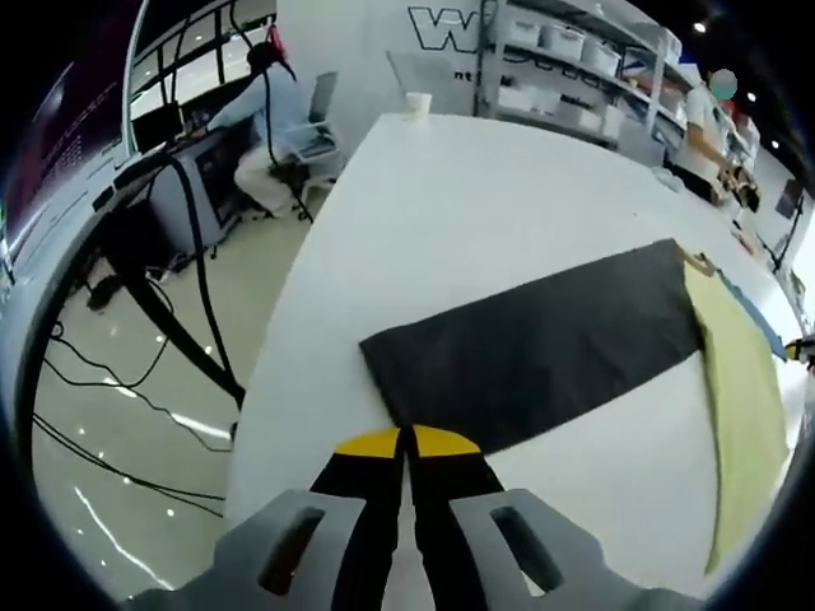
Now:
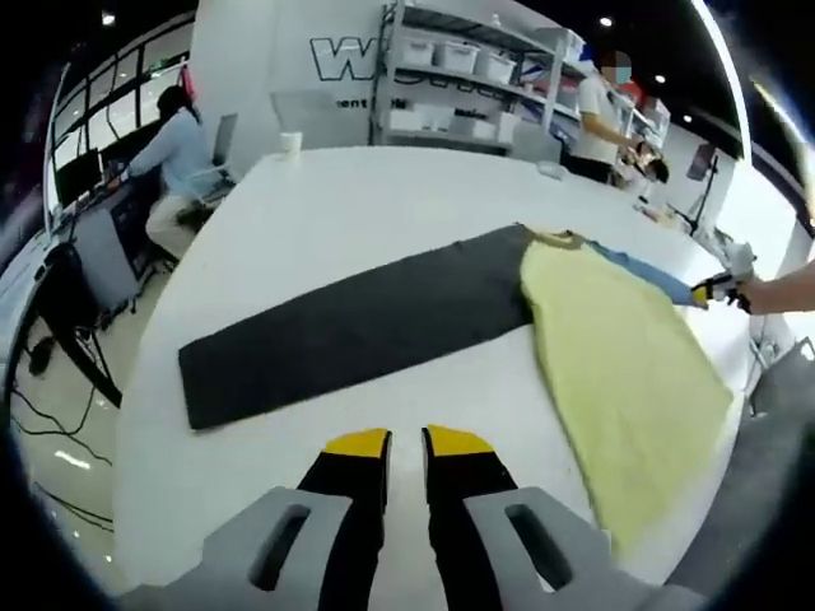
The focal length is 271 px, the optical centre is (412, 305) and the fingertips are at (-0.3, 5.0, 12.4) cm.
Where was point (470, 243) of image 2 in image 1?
[643, 253]
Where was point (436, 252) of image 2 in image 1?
[616, 259]
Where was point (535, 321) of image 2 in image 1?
[706, 347]
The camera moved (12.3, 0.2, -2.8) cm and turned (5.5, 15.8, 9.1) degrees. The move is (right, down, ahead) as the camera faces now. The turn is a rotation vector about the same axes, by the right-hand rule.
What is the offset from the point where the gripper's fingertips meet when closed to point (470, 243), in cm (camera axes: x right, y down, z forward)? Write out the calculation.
Same point in image 1: (643, 253)
Lens distortion: too large to triangulate
Depth by eye ≈ 33.2 cm
Right of the camera ≈ 7.3 cm
Down from the camera ≈ -7.8 cm
From the fingertips = (right, down, depth) - fingertips = (7.3, -7.8, 33.2) - (-0.3, 5.0, 12.4) = (7.6, -12.8, 20.8) cm
Between the fingers? no
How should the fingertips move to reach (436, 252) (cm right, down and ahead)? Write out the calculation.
Same point in image 1: (616, 259)
Lens distortion: too large to triangulate
Depth by eye ≈ 30.7 cm
Right of the camera = (x - centre x) * depth / focal length = (436 - 412) * 30.7 / 271 = 2.7 cm
Down from the camera = (y - centre y) * depth / focal length = (252 - 305) * 30.7 / 271 = -6.0 cm
From the fingertips = (right, down, depth) - fingertips = (2.7, -6.0, 30.7) - (-0.3, 5.0, 12.4) = (3.0, -11.0, 18.3) cm
Between the fingers? no
